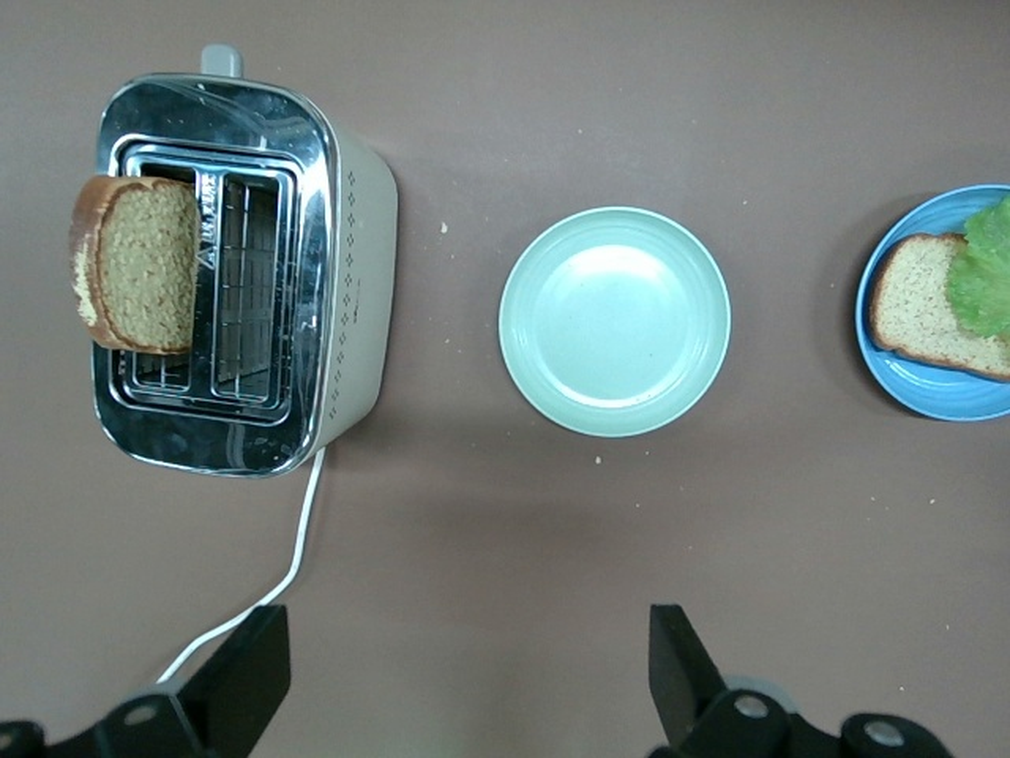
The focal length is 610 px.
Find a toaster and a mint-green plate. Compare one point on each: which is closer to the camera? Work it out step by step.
Toaster: pixel (278, 375), depth ≈ 39.0 cm
Mint-green plate: pixel (616, 300), depth ≈ 54.6 cm
Compare the depths: 39.0 < 54.6
Closer: toaster
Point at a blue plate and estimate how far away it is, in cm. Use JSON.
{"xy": [938, 394], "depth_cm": 53.7}
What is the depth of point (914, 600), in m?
0.584
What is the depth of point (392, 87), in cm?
53.4
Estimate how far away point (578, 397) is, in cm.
55.9
